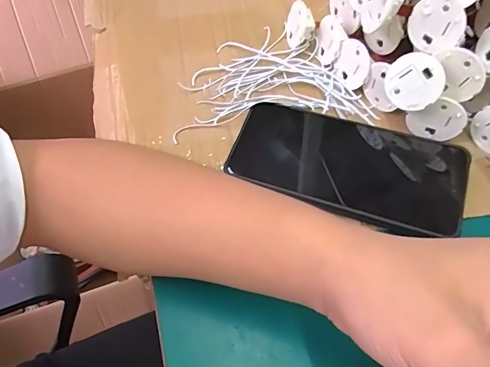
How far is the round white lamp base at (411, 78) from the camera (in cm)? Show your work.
Edges: (384, 82), (445, 82)
Physical span ≈ 4.4 cm
Span in pixels = 445 − 384 = 61 px
Focal length ≈ 410 px
Depth = focal length × physical span / span in pixels = 410 × 4.4 / 61 = 29.6 cm
